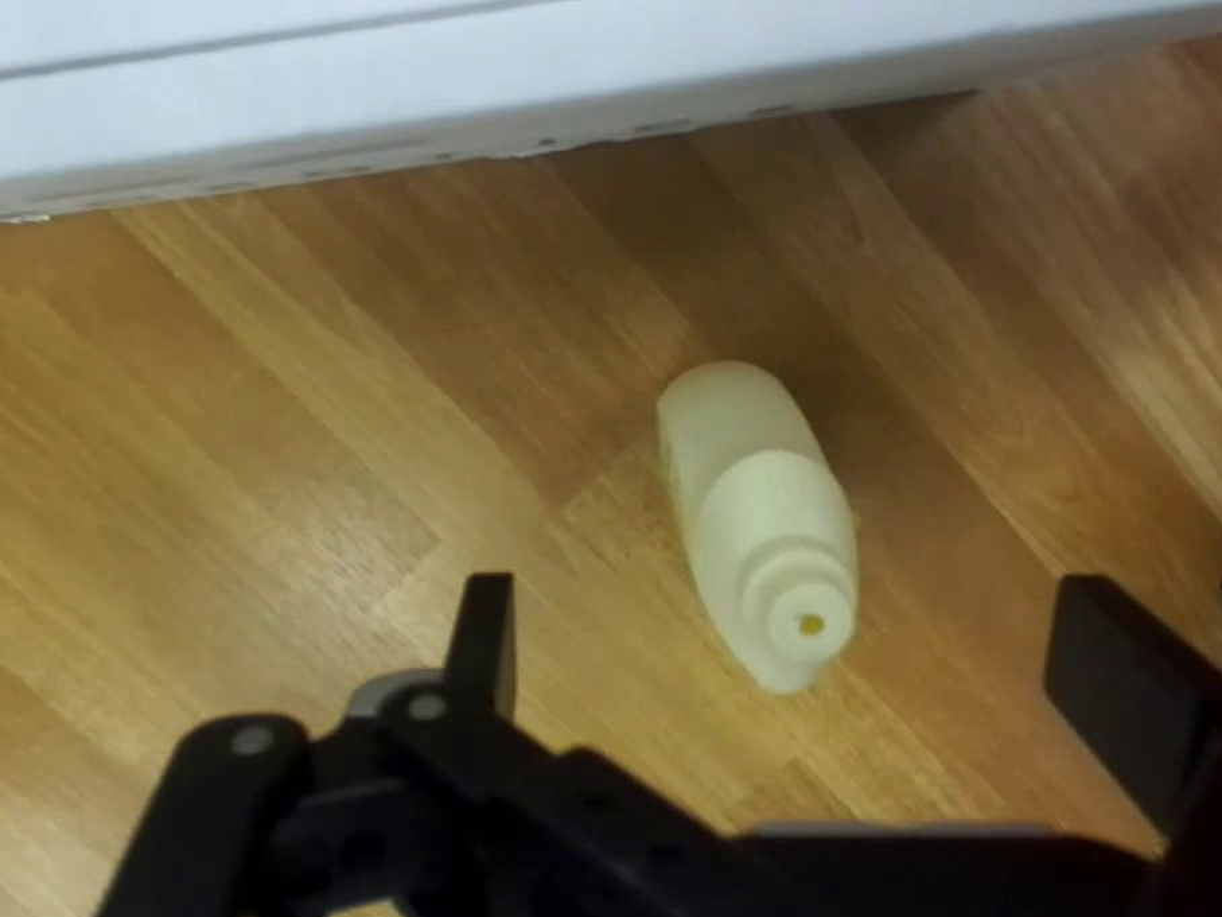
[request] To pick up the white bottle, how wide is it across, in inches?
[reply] It measures about 1.1 in.
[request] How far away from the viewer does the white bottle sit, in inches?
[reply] Close to 6.2 in.
